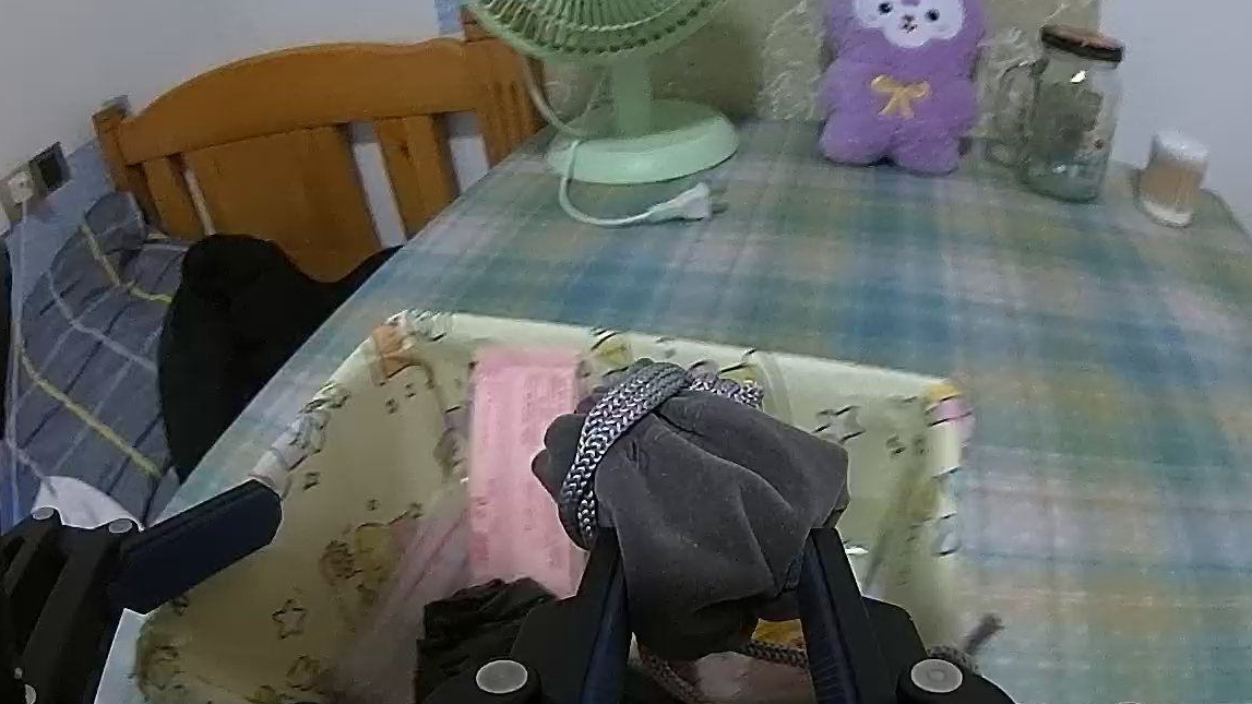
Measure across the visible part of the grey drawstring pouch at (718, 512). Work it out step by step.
Actual size ≈ 5.5 cm
Opposite edges: (626, 369), (787, 618)
Apparent size = √((787 − 626)² + (618 − 369)²) = 297 px
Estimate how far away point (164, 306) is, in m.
0.71
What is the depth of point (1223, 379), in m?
0.33
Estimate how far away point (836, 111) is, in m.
0.53
